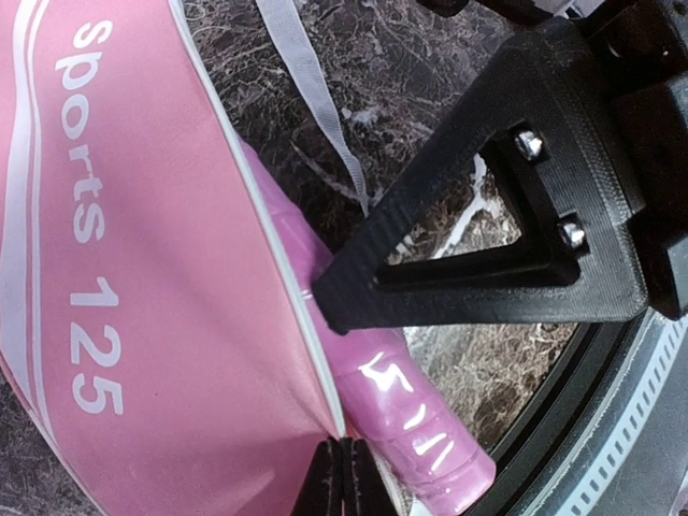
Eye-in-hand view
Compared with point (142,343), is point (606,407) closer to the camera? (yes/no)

No.

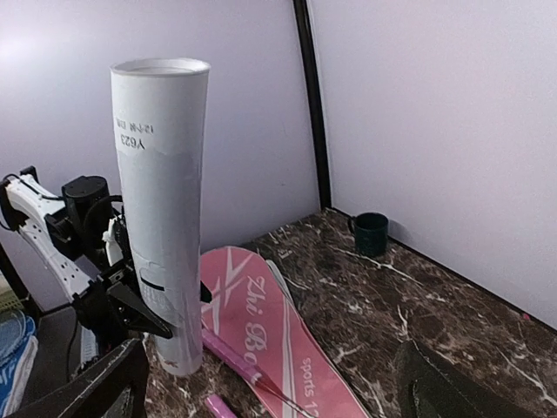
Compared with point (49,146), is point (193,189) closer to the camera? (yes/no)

Yes.

